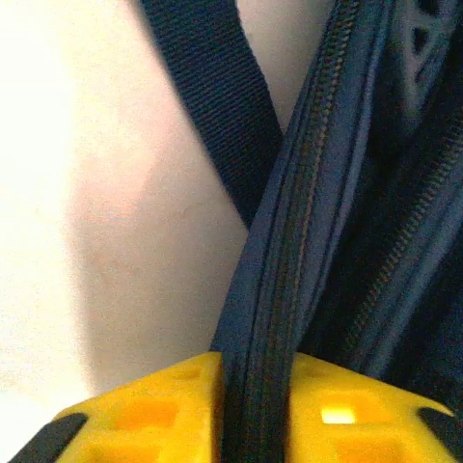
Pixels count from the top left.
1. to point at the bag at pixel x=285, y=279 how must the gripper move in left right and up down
right 1cm and up 3cm
